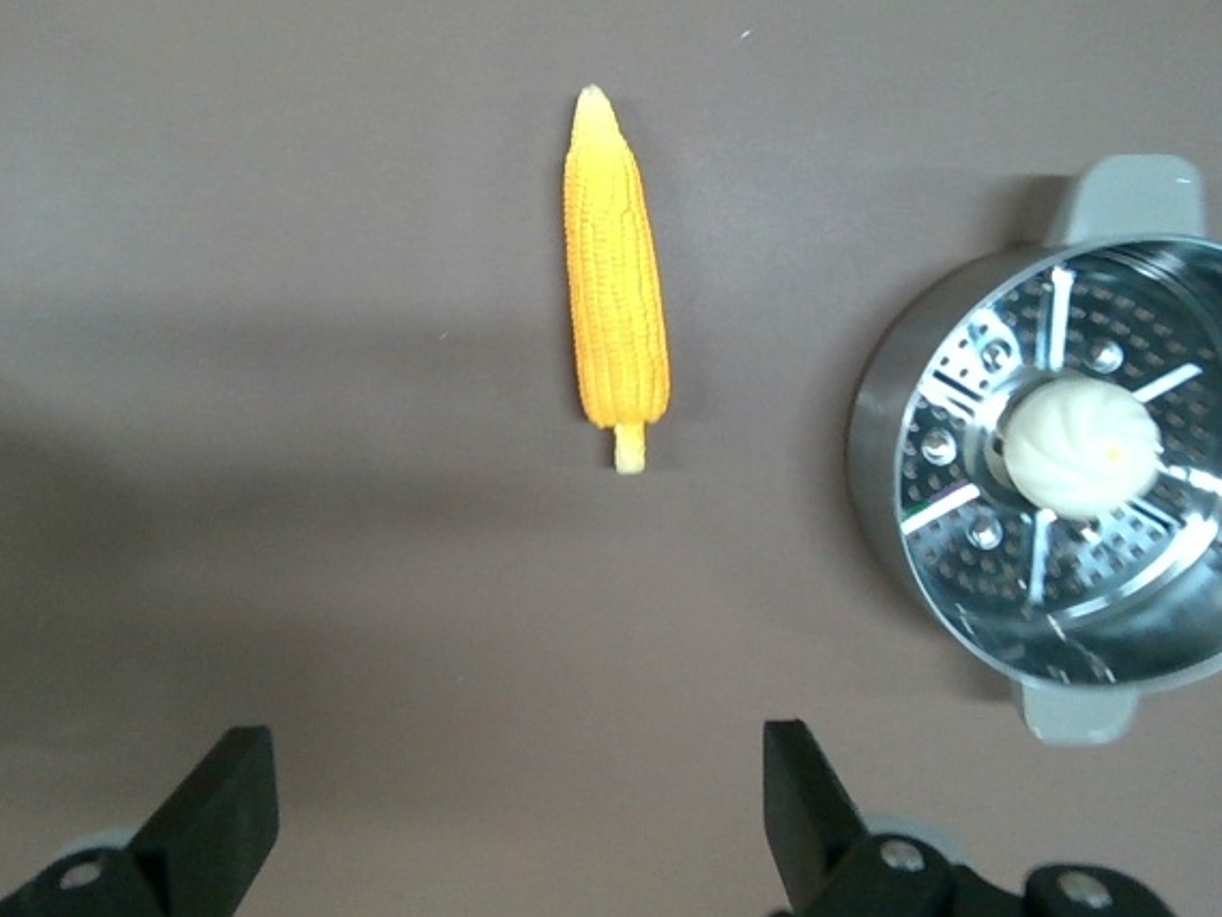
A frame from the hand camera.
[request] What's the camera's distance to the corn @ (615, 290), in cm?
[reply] About 43.6 cm from the camera.
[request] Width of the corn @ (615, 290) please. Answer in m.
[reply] My estimate is 0.049 m.
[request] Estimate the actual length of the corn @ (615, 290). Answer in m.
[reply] close to 0.209 m
